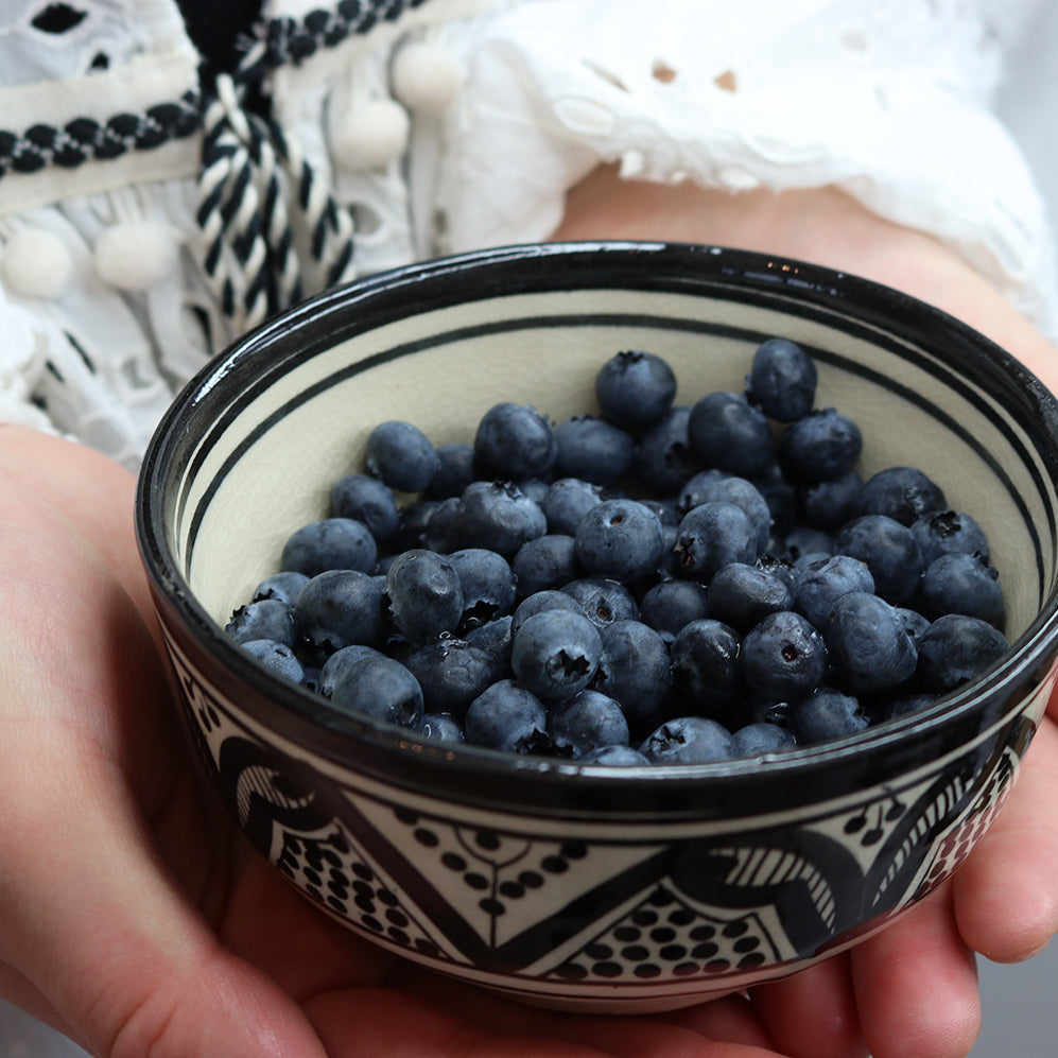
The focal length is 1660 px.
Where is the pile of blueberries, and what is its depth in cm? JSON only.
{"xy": [636, 577], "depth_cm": 26.7}
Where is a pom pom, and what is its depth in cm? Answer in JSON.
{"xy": [136, 255], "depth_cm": 34.4}
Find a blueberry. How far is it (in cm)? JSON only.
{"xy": [632, 668], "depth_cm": 24.5}
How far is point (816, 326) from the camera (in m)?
0.297
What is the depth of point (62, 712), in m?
0.249
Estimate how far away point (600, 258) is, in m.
0.302
